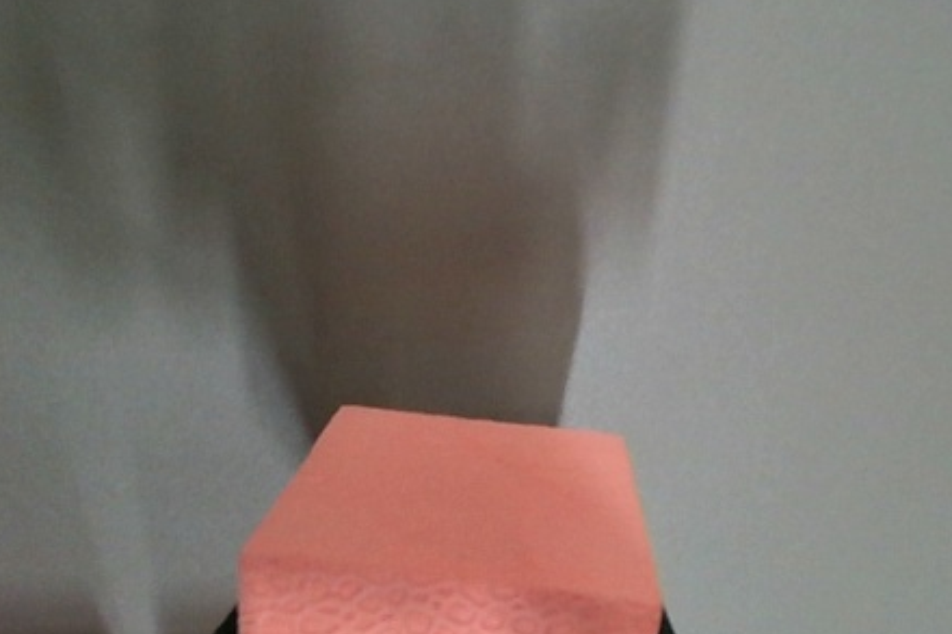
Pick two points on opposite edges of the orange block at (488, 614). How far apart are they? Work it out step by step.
True size ≈ 5.8 cm
Edge pixels: (240, 612), (658, 616)
Size in the image = √((658 − 240)² + (616 − 612)²) = 418 px
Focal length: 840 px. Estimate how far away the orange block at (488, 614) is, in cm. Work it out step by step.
Distance = focal length × true size ÷ size in the image = 840 × 5.8 ÷ 418 = 11.7 cm
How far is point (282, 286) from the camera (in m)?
0.18
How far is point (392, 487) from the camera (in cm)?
13.9
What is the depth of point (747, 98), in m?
0.18
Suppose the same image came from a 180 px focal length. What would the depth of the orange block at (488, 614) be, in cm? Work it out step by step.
Distance = focal length × true size ÷ size in the image = 180 × 5.8 ÷ 418 = 2.5 cm
